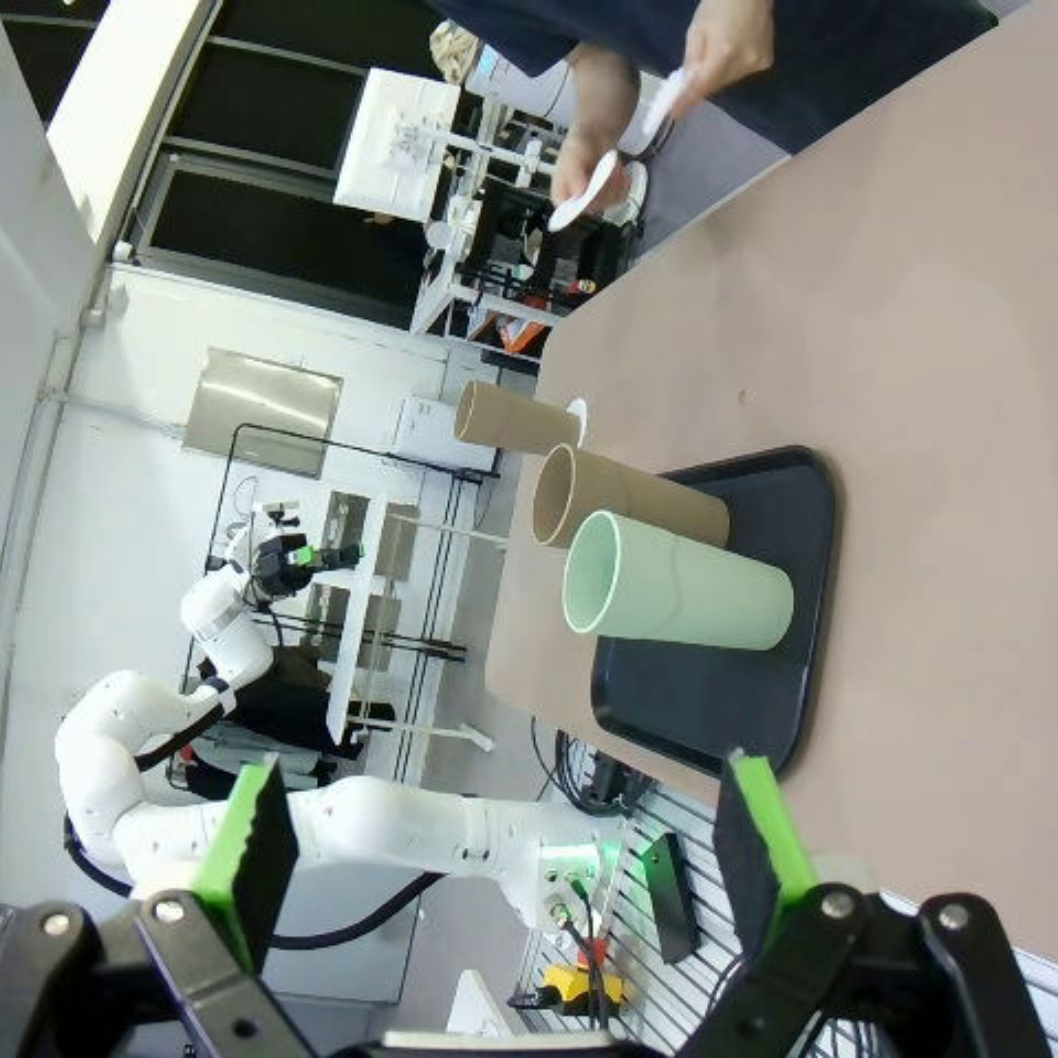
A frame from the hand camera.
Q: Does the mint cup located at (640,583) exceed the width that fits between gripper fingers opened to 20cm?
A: No
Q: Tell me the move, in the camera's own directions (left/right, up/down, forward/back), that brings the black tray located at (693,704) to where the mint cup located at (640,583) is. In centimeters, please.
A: Left by 8.6cm, up by 11.4cm, back by 15.5cm
